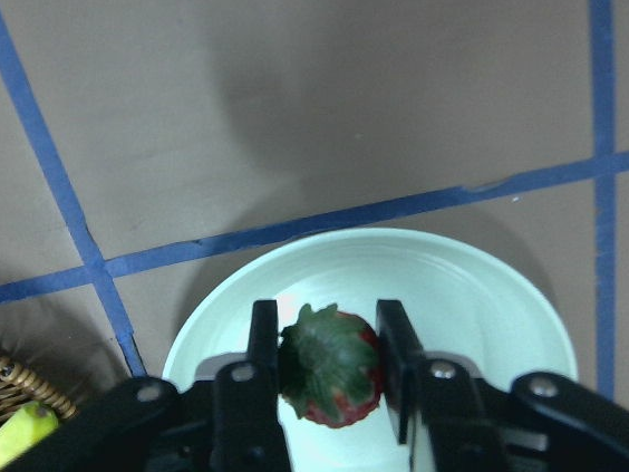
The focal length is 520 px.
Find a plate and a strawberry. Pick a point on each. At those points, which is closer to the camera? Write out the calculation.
Plate: at (470, 307), depth: about 24.6 cm
Strawberry: at (329, 352), depth: about 14.0 cm
Compare the depths: 14.0 < 24.6
Answer: strawberry
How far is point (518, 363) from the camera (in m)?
0.253
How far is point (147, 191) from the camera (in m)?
0.232
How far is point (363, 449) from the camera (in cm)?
27.9
